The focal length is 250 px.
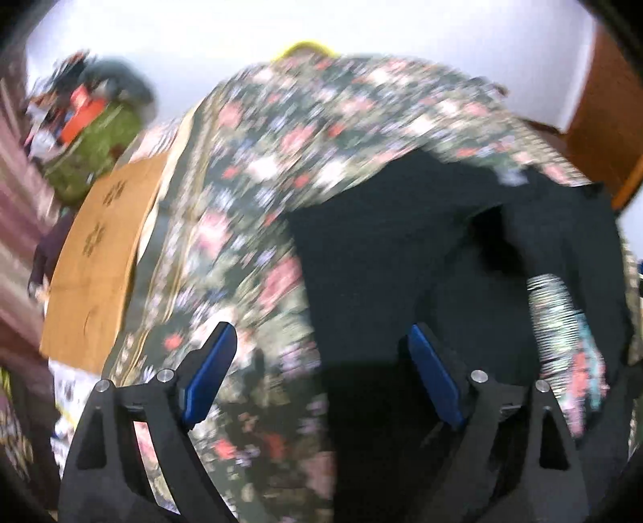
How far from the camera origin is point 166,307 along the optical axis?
24.7cm

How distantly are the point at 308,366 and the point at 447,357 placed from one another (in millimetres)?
98

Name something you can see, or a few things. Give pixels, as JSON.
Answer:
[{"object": "brown cardboard sheet", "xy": [96, 257]}]

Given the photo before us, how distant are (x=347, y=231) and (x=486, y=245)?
10.5 centimetres

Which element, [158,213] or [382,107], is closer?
[158,213]

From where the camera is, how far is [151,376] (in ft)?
0.548

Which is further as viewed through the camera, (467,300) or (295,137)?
(295,137)

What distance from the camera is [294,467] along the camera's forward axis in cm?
12.0

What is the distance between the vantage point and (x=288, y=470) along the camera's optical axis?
0.391 feet

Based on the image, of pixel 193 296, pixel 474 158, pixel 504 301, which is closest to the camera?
pixel 504 301

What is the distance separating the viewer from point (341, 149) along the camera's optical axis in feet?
1.039

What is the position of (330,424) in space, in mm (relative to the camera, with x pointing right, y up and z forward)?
(5, -101, 128)

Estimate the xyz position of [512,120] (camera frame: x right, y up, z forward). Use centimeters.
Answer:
(43.7, 32.1, 36.9)

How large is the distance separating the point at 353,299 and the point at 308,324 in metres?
0.038

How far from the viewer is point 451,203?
0.551 feet

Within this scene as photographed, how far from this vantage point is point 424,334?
0.098 m

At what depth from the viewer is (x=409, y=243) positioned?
159mm

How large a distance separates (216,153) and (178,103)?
115.0 centimetres
